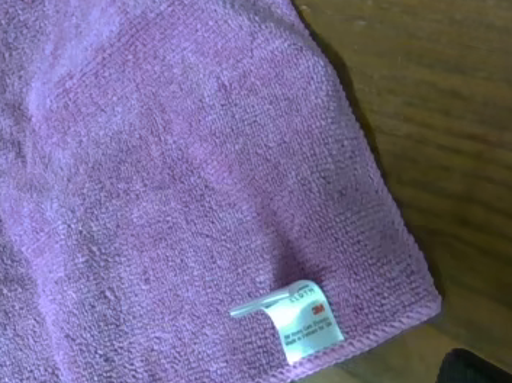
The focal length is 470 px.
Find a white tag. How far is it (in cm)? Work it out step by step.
Pixel: (296, 306)
Opposite edges: (272, 292), (300, 357)
Span in pixels = √((300 − 272)² + (357 − 292)²) = 71 px
Physical span ≈ 2.2 cm
Depth = focal length × physical span / span in pixels = 470 × 2.2 / 71 = 14.6 cm
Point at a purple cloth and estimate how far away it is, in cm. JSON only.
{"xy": [109, 176], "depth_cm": 18.4}
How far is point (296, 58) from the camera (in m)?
0.161
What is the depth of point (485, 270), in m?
0.136
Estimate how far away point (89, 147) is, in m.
0.190
